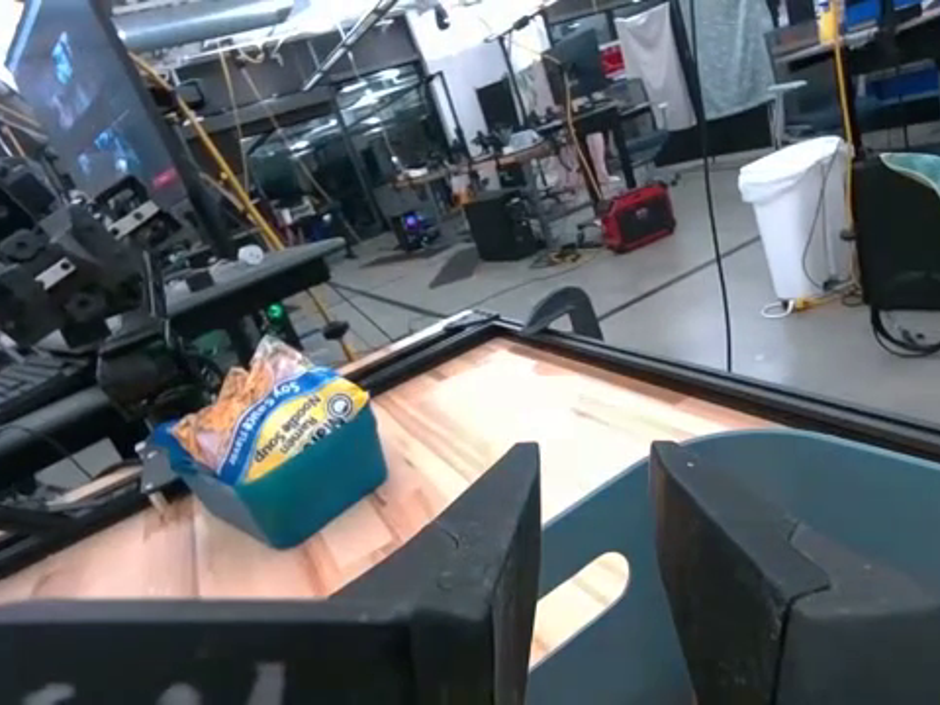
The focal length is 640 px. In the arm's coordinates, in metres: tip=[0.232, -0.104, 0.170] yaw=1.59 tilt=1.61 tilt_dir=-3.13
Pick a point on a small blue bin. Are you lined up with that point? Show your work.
Small blue bin: at (282, 506)
Spot straight below the gripper: below the image
Gap right in the image ≈ -0.261 m
Gap up in the image ≈ 0.318 m
Image right, in the arm's axes = (cos(yaw), sin(yaw)) = (cos(1.59), sin(1.59)) = (-0.019, 1.000)
Image up, in the arm's axes = (-sin(yaw), cos(yaw)) = (-1.000, -0.019)
Move = gap right × image right + gap up × image up = -0.261 × (-0.019, 1.000) + 0.318 × (-1.000, -0.019) = (-0.313, -0.267) m
Goal = tip + move = (0.232, -0.104) + (-0.313, -0.267) = (-0.081, -0.371) m
Length of the move = √((-0.313)² + (-0.267)²) = 0.411 m
Lined up (within 0.02 m)? 0.411 ≥ 0.02, so no
